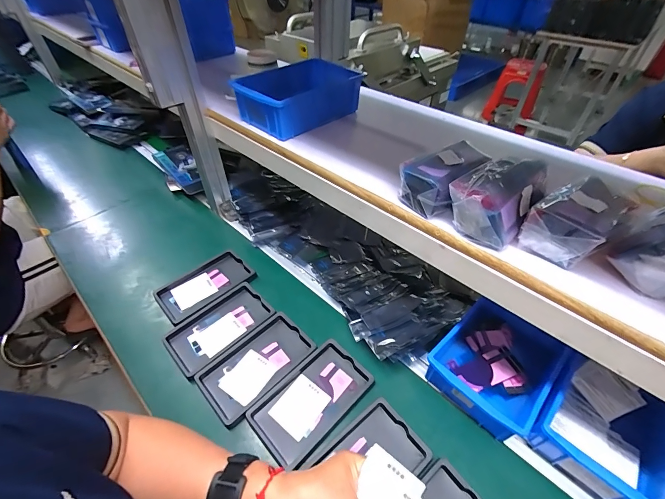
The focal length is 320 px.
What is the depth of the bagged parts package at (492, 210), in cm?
34.6
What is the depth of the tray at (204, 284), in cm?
58.7
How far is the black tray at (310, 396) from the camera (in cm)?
44.1
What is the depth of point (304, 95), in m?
0.514
